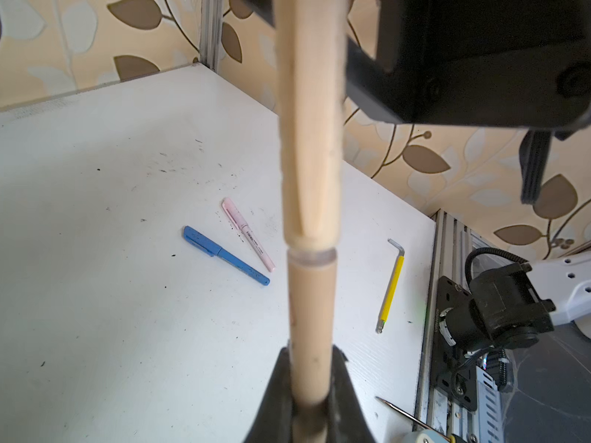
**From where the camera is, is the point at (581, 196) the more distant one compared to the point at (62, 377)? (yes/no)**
yes

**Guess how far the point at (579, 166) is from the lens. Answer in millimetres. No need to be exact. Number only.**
441

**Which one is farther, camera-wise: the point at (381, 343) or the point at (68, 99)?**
point at (68, 99)

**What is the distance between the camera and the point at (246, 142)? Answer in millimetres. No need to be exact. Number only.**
523

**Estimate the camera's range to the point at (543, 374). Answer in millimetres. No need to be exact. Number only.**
402

